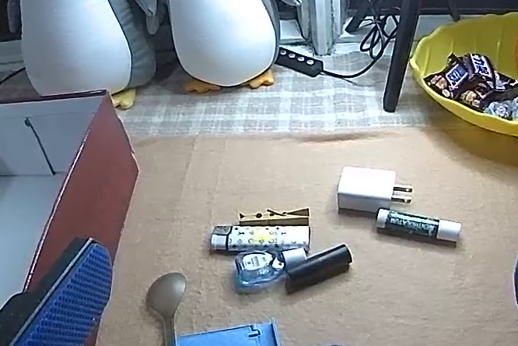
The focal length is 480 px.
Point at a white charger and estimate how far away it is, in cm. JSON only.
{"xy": [362, 190], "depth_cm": 40.5}
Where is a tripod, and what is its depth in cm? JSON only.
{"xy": [407, 17], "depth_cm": 49.3}
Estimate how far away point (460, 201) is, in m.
0.416
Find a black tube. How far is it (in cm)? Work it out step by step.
Location: (319, 268)
Endpoints: (285, 281), (351, 255)
Size in the image = √((351 − 285)² + (281 − 255)²) = 71 px
Real size ≈ 5.5 cm
Distance from the camera = focal length × real size / size in the image = 480 × 5.5 / 71 = 37.2 cm
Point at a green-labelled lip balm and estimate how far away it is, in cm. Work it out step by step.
Location: (418, 225)
Endpoints: (376, 219), (460, 234)
Size in the image = √((460 − 376)² + (234 − 219)²) = 85 px
Real size ≈ 7.2 cm
Distance from the camera = focal length × real size / size in the image = 480 × 7.2 / 85 = 40.7 cm
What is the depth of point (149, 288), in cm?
35.1
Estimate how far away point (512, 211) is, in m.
0.401
